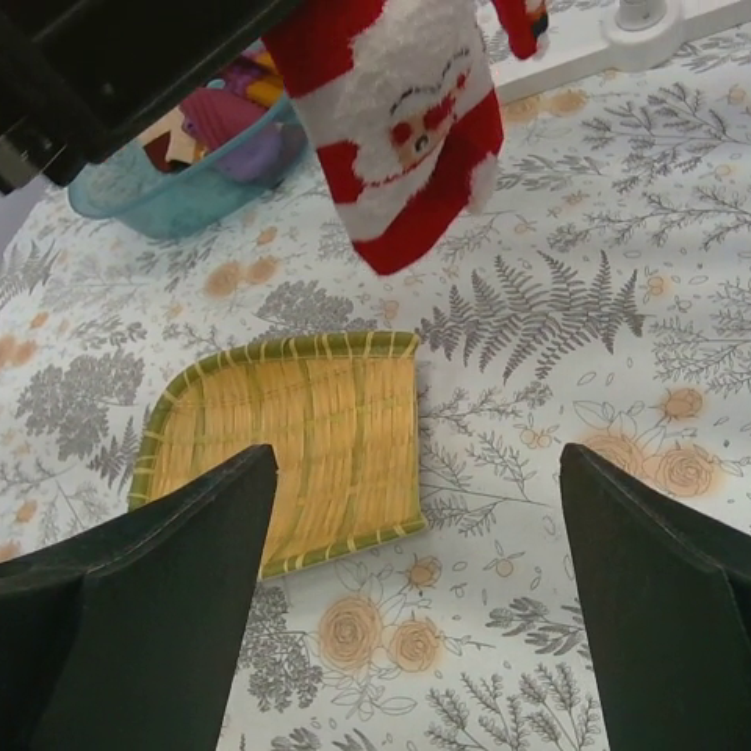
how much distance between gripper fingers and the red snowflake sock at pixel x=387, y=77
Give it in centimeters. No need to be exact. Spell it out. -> nine centimetres
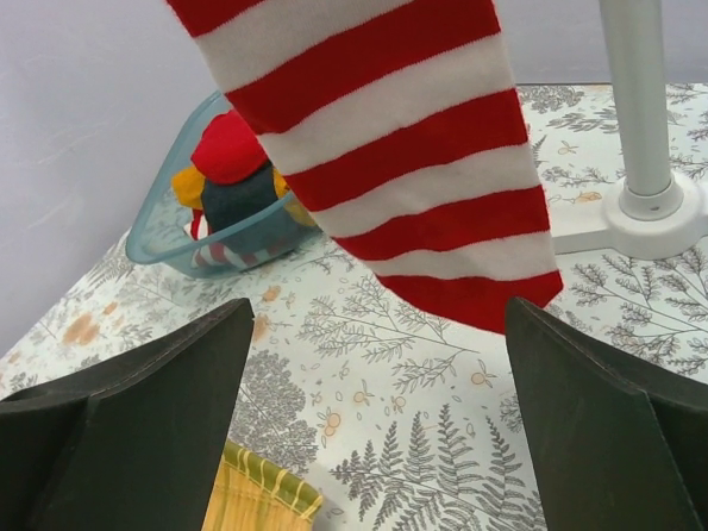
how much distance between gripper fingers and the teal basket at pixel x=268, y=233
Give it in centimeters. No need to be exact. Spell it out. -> thirty-one centimetres
